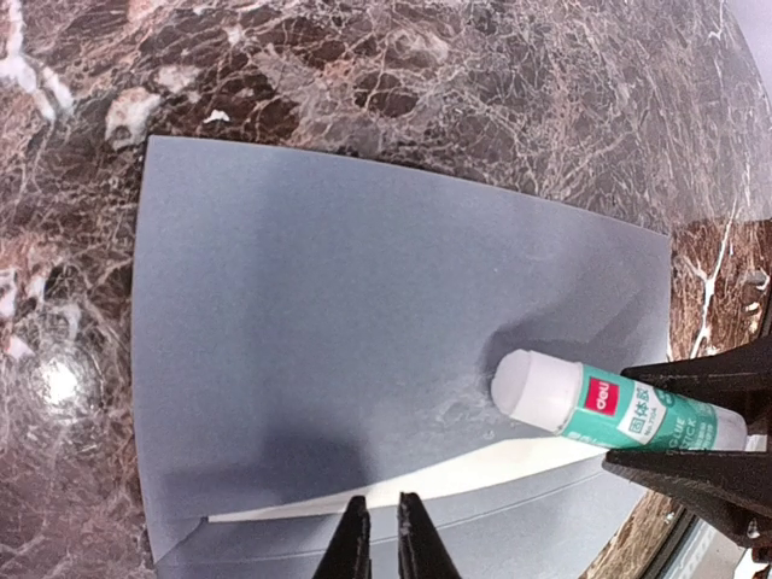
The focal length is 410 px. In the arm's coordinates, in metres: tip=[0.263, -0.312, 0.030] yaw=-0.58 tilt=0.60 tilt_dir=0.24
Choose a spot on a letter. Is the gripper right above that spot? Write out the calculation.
Letter: pixel (398, 477)
Where the gripper would land: (361, 486)
Error right in the image ≈ 0.011 m
Error up in the image ≈ 0.001 m
Image right, in the arm's axes = (cos(yaw), sin(yaw)) = (cos(-0.58), sin(-0.58)) = (0.836, -0.548)
Image up, in the arm's axes = (-sin(yaw), cos(yaw)) = (0.548, 0.836)
Move = error right * image right + error up * image up = 0.011 * (0.836, -0.548) + 0.001 * (0.548, 0.836) = (0.010, -0.005) m
Goal = tip + move = (0.263, -0.312) + (0.010, -0.005) = (0.273, -0.317) m
Distance to move = sqrt(0.010^2 + (-0.005)^2) = 0.011 m
Lined up (within 0.02 m)? 0.011 < 0.02, so yes
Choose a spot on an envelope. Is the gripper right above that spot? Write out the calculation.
Envelope: pixel (338, 314)
Where the gripper would land: (361, 486)
Error right in the image ≈ -0.006 m
Error up in the image ≈ 0.049 m
Image right, in the arm's axes = (cos(yaw), sin(yaw)) = (cos(-0.58), sin(-0.58)) = (0.836, -0.548)
Image up, in the arm's axes = (-sin(yaw), cos(yaw)) = (0.548, 0.836)
Move = error right * image right + error up * image up = -0.006 * (0.836, -0.548) + 0.049 * (0.548, 0.836) = (0.022, 0.044) m
Goal = tip + move = (0.263, -0.312) + (0.022, 0.044) = (0.285, -0.268) m
Distance to move = sqrt(0.022^2 + 0.044^2) = 0.049 m
Lined up (within 0.02 m)? 0.049 >= 0.02, so no
